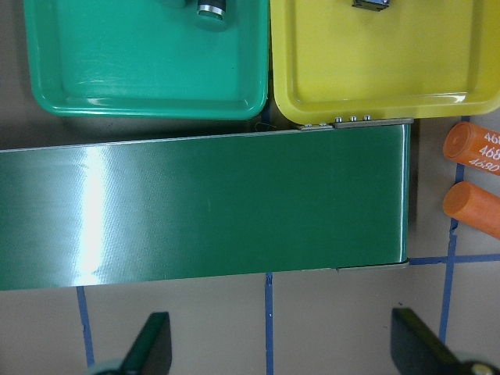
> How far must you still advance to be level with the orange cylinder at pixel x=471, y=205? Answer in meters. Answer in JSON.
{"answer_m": 0.261}
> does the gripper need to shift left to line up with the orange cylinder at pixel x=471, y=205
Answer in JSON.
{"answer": false}
